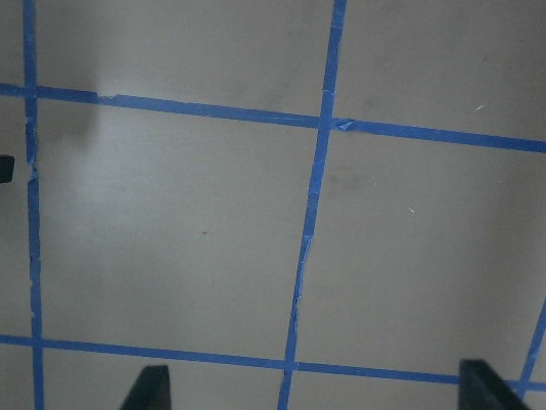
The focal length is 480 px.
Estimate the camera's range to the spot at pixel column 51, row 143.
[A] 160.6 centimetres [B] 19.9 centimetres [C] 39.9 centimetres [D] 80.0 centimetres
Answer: [C]
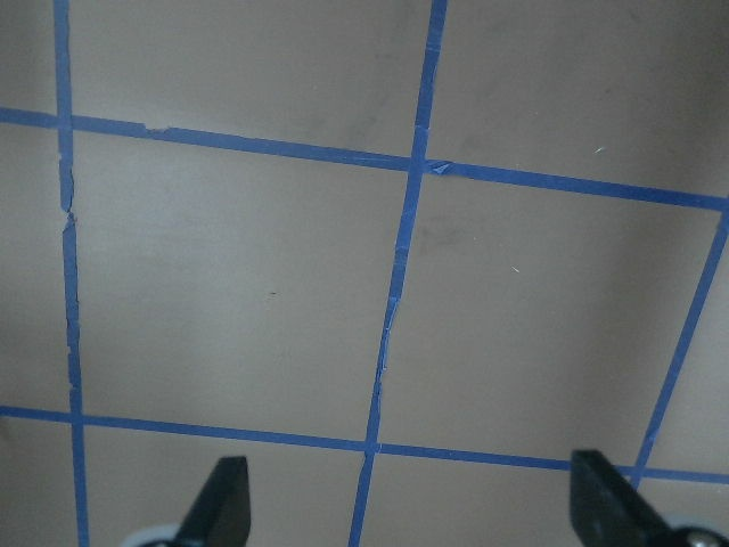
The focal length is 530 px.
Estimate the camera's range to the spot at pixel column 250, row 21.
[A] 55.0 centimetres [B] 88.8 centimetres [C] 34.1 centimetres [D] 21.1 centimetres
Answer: [C]
